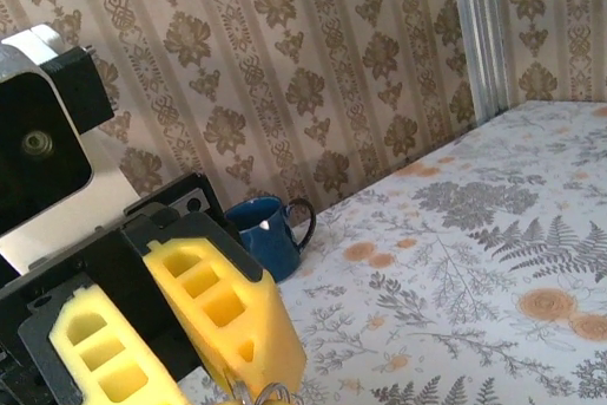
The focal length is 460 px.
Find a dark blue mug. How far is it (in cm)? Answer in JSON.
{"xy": [270, 249], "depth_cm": 54.1}
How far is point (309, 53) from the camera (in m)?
0.70
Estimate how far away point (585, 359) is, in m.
0.32
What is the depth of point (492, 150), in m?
0.65
